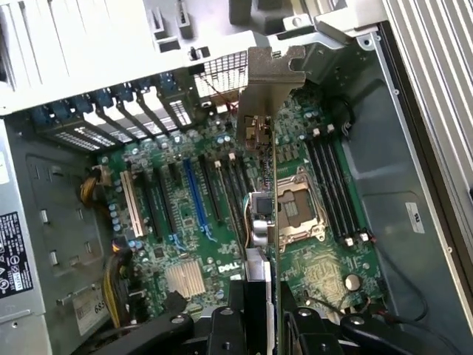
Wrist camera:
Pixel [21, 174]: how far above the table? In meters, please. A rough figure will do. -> It's 0.16 metres up.
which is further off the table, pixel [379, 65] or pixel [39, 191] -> It's pixel [379, 65].
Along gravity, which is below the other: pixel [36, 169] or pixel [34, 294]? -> It's pixel [36, 169].
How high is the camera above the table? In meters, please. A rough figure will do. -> The camera is at 0.41 metres.
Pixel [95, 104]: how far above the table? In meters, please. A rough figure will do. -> Its height is 0.13 metres.
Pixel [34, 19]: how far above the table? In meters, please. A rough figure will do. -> Its height is 0.00 metres.
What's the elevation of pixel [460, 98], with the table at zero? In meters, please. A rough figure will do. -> Its height is 0.00 metres.
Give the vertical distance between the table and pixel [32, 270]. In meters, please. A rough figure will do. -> Its height is 0.17 metres.
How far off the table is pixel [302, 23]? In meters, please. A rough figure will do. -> It's 0.16 metres up.
